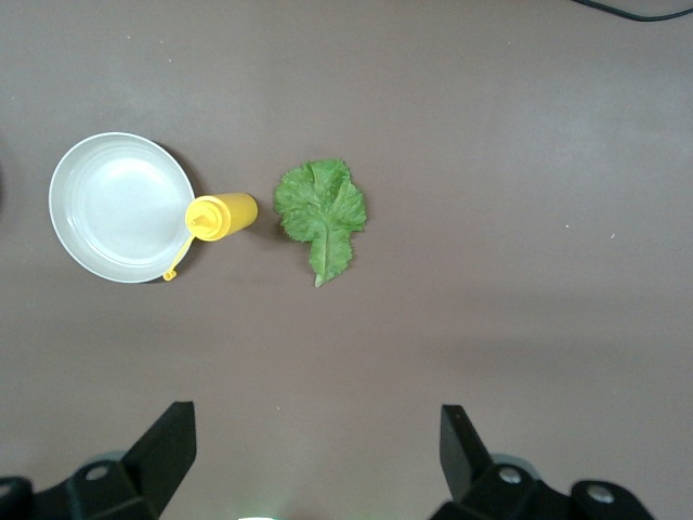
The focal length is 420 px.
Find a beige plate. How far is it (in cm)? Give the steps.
Pixel: (117, 207)
Edges: (57, 164), (181, 246)
Size in the image = sqrt((181 - 57)^2 + (246 - 164)^2) = 149 px
True size: about 18.7 cm
Depth = focal length * true size / size in the image = 420 * 18.7 / 149 = 52.7 cm
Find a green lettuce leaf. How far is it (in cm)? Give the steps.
Pixel: (322, 211)
Edges: (298, 167), (350, 260)
Size in the image = sqrt((350 - 298)^2 + (260 - 167)^2) = 107 px
True size: about 14.2 cm
Depth = focal length * true size / size in the image = 420 * 14.2 / 107 = 55.7 cm
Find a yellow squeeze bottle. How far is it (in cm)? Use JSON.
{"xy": [222, 215], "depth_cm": 43.0}
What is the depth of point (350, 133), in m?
0.550
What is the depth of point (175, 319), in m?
0.605
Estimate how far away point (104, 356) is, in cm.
61.9
